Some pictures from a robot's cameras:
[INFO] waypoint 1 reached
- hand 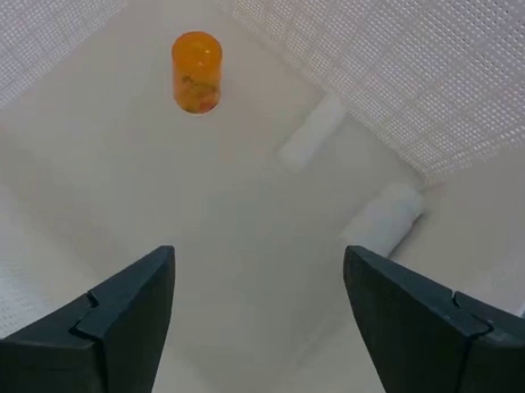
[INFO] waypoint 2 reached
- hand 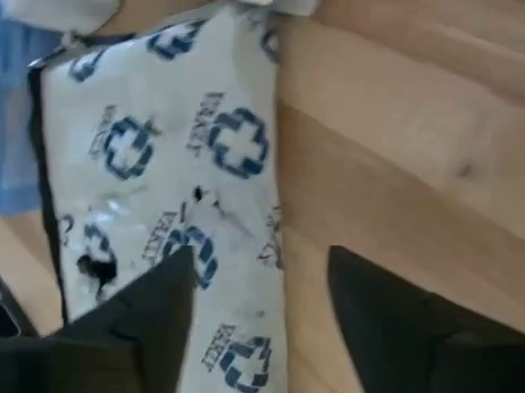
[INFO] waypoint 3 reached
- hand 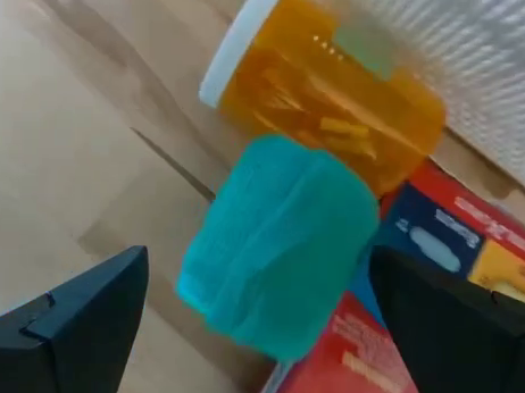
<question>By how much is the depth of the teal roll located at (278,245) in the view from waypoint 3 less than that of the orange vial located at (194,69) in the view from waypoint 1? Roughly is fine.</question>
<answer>0.17 m</answer>
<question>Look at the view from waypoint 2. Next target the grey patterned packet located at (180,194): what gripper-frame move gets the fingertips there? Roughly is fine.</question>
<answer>left 0.03 m, up 0.01 m, forward 0.03 m</answer>
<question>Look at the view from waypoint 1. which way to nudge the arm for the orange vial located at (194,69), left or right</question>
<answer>left</answer>
